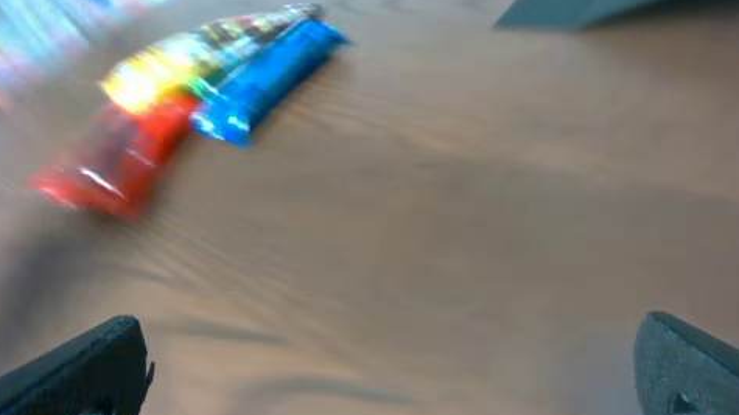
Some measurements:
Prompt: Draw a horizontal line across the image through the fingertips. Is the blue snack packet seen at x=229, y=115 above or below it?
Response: above

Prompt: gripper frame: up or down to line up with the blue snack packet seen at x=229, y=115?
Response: down

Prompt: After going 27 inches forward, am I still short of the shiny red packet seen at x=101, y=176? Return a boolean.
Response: false

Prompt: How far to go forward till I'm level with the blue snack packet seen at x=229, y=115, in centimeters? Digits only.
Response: 37.3

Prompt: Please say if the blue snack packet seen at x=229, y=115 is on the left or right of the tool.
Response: left

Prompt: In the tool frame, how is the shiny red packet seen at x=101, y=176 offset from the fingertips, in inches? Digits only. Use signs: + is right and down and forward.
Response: (-9.8, 4.6, 12.8)

